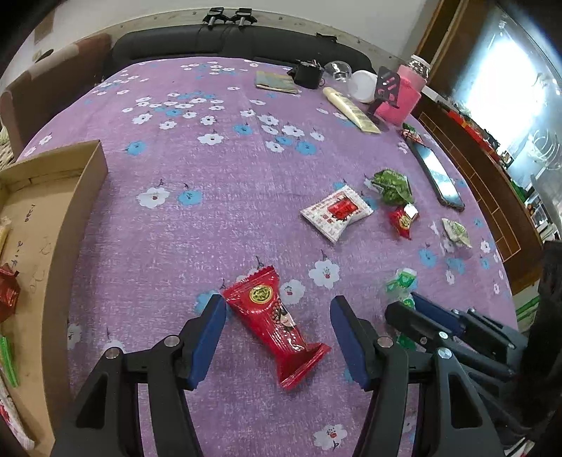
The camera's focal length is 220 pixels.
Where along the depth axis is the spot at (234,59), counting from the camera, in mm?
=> Somewhere near 413 millimeters.
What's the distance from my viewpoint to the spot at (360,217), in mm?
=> It's roughly 190 millimeters from the lens.
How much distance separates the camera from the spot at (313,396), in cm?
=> About 10.6 centimeters.
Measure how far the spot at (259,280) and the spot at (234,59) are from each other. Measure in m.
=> Around 0.594 meters.
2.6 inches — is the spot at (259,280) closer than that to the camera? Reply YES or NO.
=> NO
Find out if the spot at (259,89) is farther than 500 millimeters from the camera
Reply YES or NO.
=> NO
